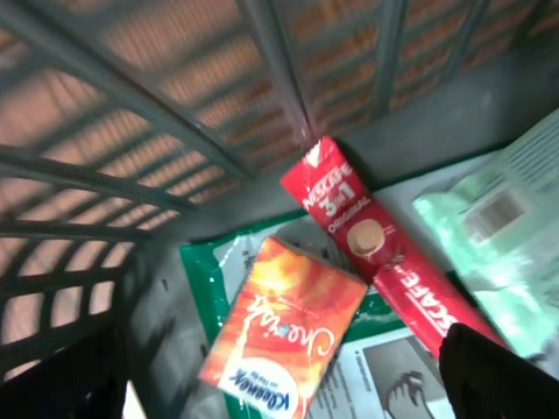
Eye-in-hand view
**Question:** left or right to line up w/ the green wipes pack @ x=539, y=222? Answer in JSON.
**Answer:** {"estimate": "right"}

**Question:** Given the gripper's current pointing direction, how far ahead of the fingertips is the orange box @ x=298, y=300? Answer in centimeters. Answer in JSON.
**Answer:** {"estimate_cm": 6.2}

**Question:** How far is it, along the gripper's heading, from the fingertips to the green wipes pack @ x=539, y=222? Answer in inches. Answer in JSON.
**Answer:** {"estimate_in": 3.1}

